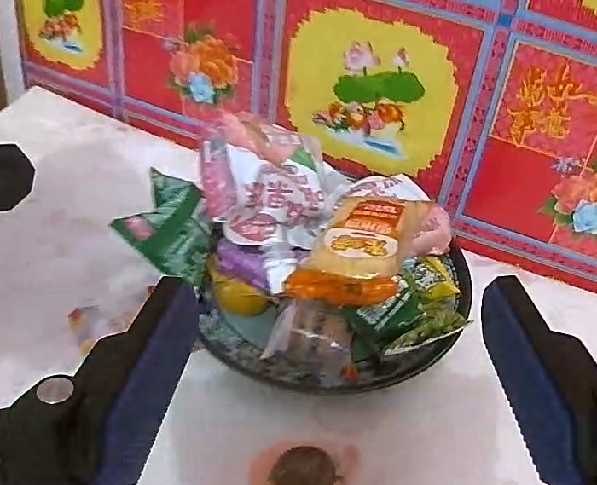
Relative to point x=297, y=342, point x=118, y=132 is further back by 15.3 centimeters.
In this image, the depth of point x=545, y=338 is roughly 9.0 centimeters.
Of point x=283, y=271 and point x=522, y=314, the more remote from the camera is point x=283, y=271.
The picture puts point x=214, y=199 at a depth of 27.2 centimeters.
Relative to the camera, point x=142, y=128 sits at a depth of 43.9 centimeters.
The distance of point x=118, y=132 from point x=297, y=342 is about 25.1 centimeters.
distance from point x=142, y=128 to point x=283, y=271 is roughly 24.1 centimeters
